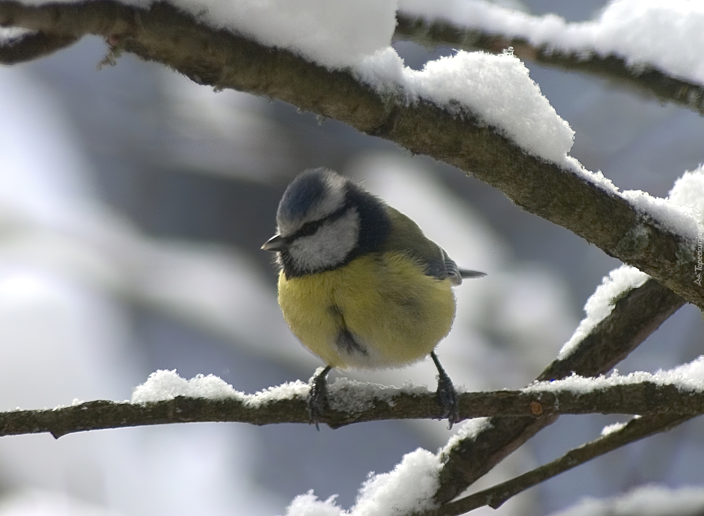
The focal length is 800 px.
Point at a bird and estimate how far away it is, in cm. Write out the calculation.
Position in the image: (360, 284)
Opposite edges: (295, 178), (451, 425)
Apparent span = √((451 - 295)² + (425 - 178)²) = 292 px
Real span ≈ 8.5 cm
Distance = focal length · real span / apparent span = 800 · 8.5 / 292 = 23.3 cm
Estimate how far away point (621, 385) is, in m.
0.203
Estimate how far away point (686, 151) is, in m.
0.298
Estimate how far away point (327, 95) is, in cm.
16.2
